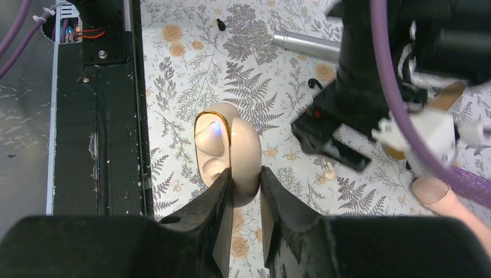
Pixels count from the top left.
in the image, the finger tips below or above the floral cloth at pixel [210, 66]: below
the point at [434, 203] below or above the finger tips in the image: below
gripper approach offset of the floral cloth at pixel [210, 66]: 13 inches
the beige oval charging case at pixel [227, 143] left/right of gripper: left
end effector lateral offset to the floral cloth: left: 3 inches
